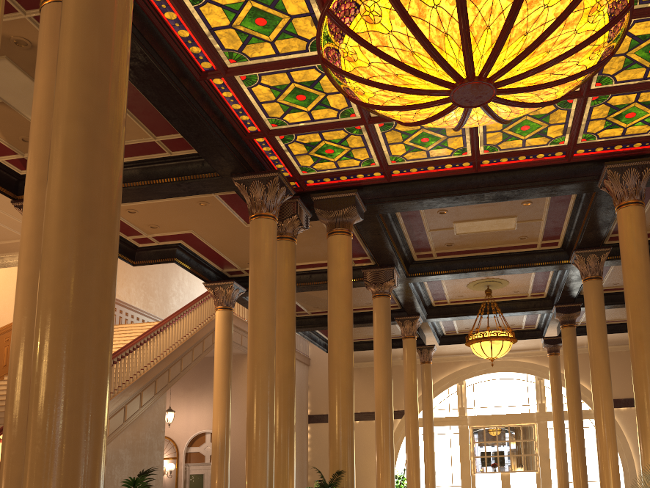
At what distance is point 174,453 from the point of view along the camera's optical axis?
1909 centimetres

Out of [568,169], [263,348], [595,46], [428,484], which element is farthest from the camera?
[428,484]

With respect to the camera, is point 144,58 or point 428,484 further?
point 428,484

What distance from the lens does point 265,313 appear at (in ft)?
26.5

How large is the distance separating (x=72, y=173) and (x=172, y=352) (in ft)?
39.4

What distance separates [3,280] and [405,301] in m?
9.34

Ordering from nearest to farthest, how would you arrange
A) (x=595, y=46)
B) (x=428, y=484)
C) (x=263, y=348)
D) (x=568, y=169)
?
(x=595, y=46) < (x=263, y=348) < (x=568, y=169) < (x=428, y=484)

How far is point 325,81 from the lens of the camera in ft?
23.8

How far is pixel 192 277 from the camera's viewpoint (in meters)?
25.1

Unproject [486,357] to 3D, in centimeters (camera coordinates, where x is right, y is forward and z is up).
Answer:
(365, 1383, -249)

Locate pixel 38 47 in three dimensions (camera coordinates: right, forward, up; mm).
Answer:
(-1967, 4887, 1316)

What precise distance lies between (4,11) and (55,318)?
434 centimetres

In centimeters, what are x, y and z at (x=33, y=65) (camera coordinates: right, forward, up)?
(-293, 713, 174)

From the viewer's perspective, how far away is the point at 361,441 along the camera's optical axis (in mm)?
23918

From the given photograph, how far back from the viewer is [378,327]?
11994 mm

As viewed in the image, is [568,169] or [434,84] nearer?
[434,84]

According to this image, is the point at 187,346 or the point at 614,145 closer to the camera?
the point at 614,145

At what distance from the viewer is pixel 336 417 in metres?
8.21

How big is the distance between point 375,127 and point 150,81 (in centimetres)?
266

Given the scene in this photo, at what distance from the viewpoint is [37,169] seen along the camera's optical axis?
4515 millimetres

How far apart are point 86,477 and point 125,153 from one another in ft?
21.2

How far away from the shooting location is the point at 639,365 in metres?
7.45

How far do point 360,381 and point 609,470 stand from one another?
15148mm
